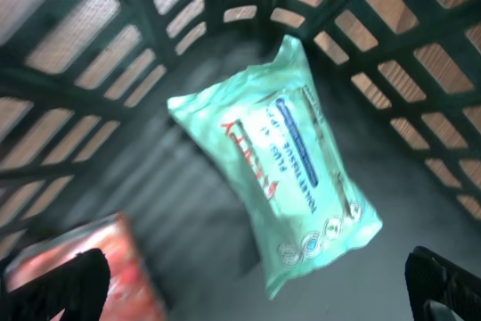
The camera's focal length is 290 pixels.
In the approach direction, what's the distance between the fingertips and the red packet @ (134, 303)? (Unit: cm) approximately 3.0 centimetres
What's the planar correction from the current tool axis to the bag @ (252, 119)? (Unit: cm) 0.2 centimetres to the left and 2.9 centimetres up
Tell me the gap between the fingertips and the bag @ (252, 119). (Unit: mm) approximately 69 millimetres
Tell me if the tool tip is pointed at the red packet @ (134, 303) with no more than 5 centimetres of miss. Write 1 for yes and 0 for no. 0
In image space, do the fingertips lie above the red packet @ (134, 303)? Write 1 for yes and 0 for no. 1
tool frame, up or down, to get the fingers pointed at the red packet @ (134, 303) down
